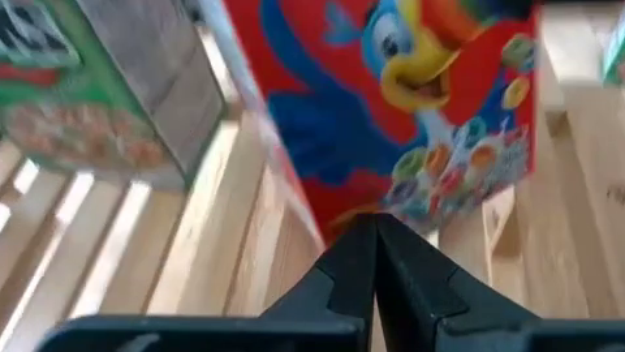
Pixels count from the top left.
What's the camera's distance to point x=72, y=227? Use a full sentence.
From where the picture was taken, point x=72, y=227 is about 16.0 centimetres away.
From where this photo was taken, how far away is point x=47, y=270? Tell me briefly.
Measured from the camera, point x=47, y=270 is 15.1 centimetres away.
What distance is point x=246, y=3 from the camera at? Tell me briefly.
The camera depth at point x=246, y=3 is 7.2 centimetres.
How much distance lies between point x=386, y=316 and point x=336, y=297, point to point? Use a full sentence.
A string stretched from point x=386, y=316 to point x=336, y=297 would measure 2.9 centimetres.
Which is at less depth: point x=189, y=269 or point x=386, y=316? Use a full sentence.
Point x=189, y=269 and point x=386, y=316 differ in depth, and the closer of them is point x=386, y=316.
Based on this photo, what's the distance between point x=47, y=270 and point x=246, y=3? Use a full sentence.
Taking depth into account, point x=47, y=270 and point x=246, y=3 are 12.8 centimetres apart.
